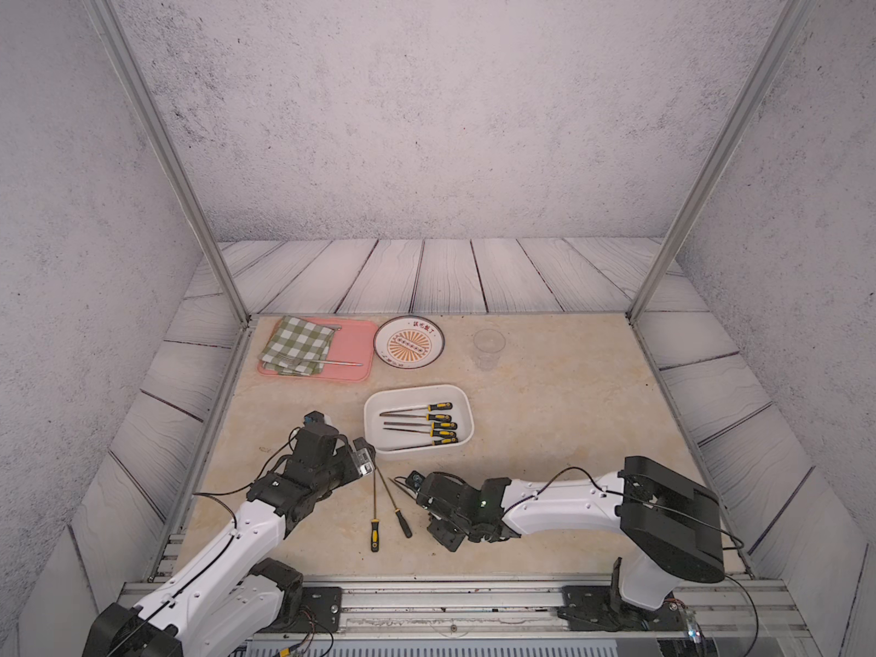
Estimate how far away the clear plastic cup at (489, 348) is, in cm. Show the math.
Actual size ≈ 11.0 cm
Edge pixels: (489, 328), (489, 369)
Apparent size = 369 - 328 = 41 px
Focal length ≈ 410 px
Distance = focal length * actual size / apparent size = 410 * 11.0 / 41 = 110.0 cm
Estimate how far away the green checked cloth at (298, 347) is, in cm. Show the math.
Actual size ≈ 17.3 cm
Edge pixels: (269, 339), (326, 355)
Apparent size = sqrt((326 - 269)^2 + (355 - 339)^2) = 59 px
Distance = focal length * actual size / apparent size = 410 * 17.3 / 59 = 120.2 cm
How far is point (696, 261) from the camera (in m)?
1.007
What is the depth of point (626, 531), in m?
0.444
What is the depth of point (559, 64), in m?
0.789
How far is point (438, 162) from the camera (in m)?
0.933
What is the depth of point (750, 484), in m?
0.851
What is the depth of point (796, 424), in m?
0.745
